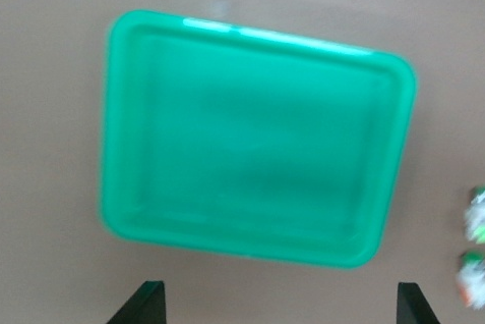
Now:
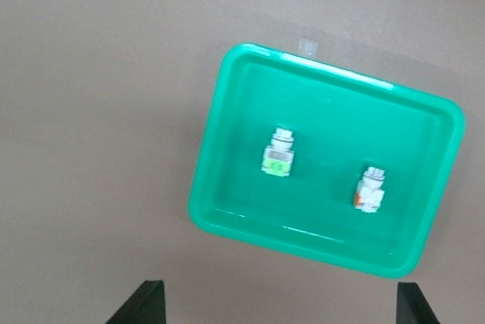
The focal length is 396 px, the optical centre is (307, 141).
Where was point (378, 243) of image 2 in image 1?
[333, 228]
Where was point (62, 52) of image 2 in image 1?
out of view
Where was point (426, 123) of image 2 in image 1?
[372, 86]
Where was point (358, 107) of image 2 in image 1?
[288, 74]
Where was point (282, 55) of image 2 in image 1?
[183, 21]
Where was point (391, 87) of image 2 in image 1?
[324, 46]
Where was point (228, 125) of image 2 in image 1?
[135, 113]
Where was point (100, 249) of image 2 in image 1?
[16, 269]
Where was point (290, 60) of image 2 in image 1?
[194, 27]
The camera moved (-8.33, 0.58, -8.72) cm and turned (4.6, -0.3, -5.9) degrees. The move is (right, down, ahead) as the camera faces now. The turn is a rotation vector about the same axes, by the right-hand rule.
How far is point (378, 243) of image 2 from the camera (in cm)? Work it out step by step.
Match in image 1: (333, 228)
Lens distortion: small
Without the rotation = (333, 228) rotated by (-4.6, 0.3, 5.9) degrees = (325, 264)
Parallax in x = 325 - 378 = -53 px
Pixels from centre = 325 - 307 = 18 px
Depth = (focal length * move right - pixels from centre * move ahead) / parallax = (396 * (-8.33) - 18 * (-8.72)) / (-53) = (-3298.68 - (-156.96)) / (-53) = -3141.72 / (-53) = 59.3 cm
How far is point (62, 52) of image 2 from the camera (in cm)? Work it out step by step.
Match in image 1: out of view, so can't triangulate
Depth by eye ≈ 52.7 cm
